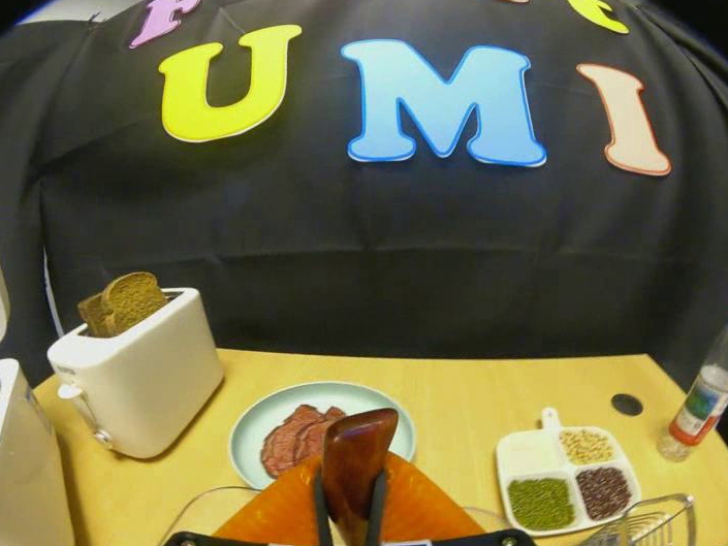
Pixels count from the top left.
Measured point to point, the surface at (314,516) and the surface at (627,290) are 709 millimeters apart.
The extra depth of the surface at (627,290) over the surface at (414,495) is 430 millimeters.
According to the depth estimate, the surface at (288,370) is 494 millimeters from the camera.
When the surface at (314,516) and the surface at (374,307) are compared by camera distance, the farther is the surface at (374,307).
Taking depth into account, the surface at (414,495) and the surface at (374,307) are 512 millimeters apart.
